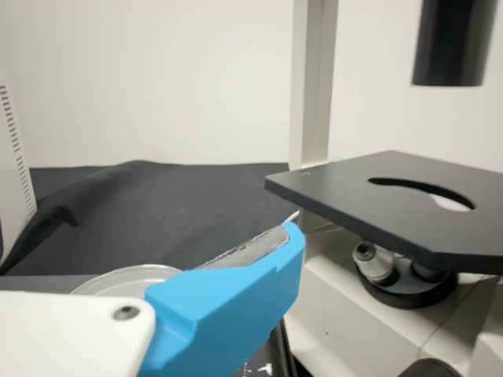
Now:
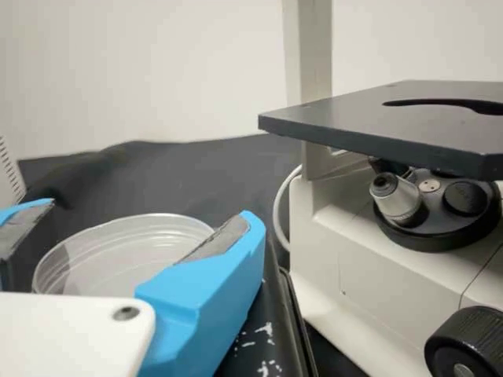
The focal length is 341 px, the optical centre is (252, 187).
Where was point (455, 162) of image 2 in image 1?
[414, 253]
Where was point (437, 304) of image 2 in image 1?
[401, 353]
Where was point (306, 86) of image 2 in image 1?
[306, 150]
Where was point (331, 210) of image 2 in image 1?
[321, 259]
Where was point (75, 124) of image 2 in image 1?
[83, 140]
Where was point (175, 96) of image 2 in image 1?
[182, 123]
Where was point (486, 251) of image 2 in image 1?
[442, 312]
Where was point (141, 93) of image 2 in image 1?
[150, 117]
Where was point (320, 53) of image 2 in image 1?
[320, 124]
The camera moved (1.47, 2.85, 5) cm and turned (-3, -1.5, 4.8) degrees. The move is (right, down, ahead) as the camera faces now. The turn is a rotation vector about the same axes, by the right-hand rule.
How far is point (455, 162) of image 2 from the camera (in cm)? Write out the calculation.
Same point in image 1: (414, 253)
Lens distortion: small
Corrected for the turn = (414, 253) rotated by (3, 1.5, -4.8) degrees = (428, 221)
Shift in y = 221 - 162 = 59 px
Pixels from centre = 221 - 187 = 34 px
Depth = (focal length × move down - pixels from centre × move ahead) / shift = (341 × 2.85 - 34 × 5) / 59 = (971.85 - 170) / 59 = 801.85 / 59 = 13.6 cm
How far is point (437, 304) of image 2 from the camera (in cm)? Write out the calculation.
Same point in image 1: (401, 353)
Lens distortion: small
Corrected for the turn = (401, 353) rotated by (3, 1.5, -4.8) degrees = (421, 320)
Shift in x = 421 - 437 = -16 px
Pixels from centre = 421 - 252 = 169 px
Depth = (focal length × move right - pixels from centre × move ahead) / shift = (341 × 1.47 - 169 × 5) / (-16) = (501.27 - 845) / (-16) = -343.73 / (-16) = 21.5 cm
